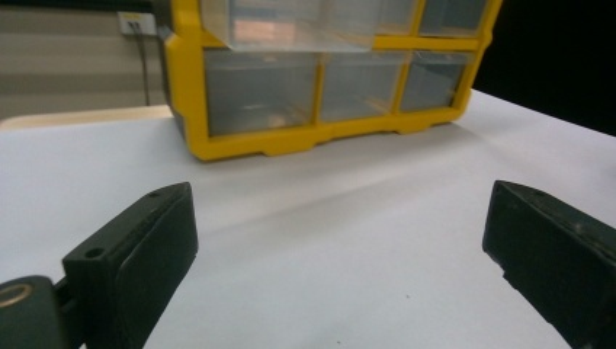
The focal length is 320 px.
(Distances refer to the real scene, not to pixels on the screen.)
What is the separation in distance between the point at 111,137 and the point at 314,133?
21.3 cm

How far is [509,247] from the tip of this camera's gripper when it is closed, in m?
0.055

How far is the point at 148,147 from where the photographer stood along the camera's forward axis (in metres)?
0.318

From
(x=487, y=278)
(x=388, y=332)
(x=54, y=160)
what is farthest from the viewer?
(x=54, y=160)

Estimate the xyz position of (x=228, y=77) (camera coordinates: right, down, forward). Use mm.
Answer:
(-71, -86, 281)

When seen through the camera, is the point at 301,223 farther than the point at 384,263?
Yes

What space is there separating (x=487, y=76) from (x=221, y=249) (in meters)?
1.110

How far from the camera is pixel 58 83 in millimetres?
1149

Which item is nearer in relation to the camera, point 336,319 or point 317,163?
point 336,319

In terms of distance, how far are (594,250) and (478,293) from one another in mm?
169

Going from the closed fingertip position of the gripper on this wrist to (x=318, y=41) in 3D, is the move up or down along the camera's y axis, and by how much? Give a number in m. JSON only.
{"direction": "up", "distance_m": 0.101}

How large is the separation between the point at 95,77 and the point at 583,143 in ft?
4.803

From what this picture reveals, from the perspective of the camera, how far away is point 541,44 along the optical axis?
92.7 cm

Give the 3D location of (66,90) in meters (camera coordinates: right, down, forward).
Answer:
(-0.908, -0.314, 1.171)

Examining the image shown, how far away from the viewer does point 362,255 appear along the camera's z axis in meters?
0.226

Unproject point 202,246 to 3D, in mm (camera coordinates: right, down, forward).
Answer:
(-72, 49, 215)

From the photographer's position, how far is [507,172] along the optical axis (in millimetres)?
363

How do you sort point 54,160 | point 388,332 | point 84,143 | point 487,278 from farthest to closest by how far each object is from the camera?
1. point 84,143
2. point 54,160
3. point 487,278
4. point 388,332

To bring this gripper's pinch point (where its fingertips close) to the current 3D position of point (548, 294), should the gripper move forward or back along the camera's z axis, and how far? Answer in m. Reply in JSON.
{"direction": "back", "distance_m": 0.042}

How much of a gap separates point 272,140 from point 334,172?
71mm

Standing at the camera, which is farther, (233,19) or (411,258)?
(411,258)

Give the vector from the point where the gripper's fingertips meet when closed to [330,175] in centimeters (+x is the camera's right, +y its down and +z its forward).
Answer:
(1.2, -0.7, 19.9)

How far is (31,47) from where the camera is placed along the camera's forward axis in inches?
41.98

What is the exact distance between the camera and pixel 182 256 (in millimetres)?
82

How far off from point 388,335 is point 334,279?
45mm

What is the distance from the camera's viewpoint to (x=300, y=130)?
1.110ft

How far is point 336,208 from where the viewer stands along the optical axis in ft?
0.880
